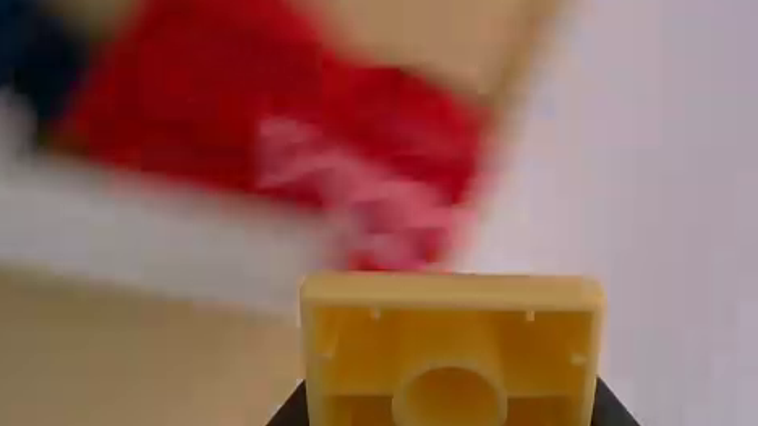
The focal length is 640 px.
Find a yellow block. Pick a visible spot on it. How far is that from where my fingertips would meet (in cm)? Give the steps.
Where the fingertips would meet: at (443, 407), depth ~ 9.5 cm
Yellow block: at (454, 415), depth ~ 7.7 cm
Forward = object depth - fingertip depth = 7.7 - 9.5 = -1.8 cm
Right of the fingertips ~ 0.1 cm
Down from the fingertips ~ -0.5 cm
Total distance = sqrt(forward**2 + right**2 + down**2) = sqrt((-1.8)**2 + 0.1**2 + (-0.5)**2) = 1.9 cm
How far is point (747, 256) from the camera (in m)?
0.231
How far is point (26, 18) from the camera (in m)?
0.130
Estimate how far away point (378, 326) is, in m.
0.075
